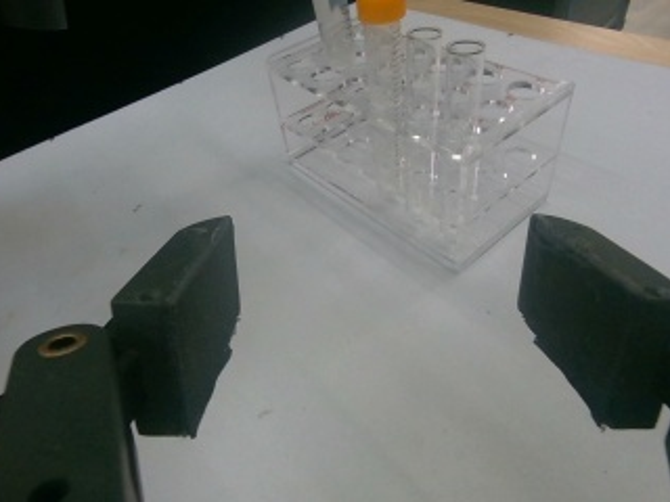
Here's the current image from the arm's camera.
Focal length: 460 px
depth of pixel 158,137: 0.373 meters
depth of pixel 246,189: 0.309 meters
depth of pixel 495,463: 0.169 meters
depth of pixel 241,226: 0.282 meters
depth of pixel 285,358: 0.213 meters
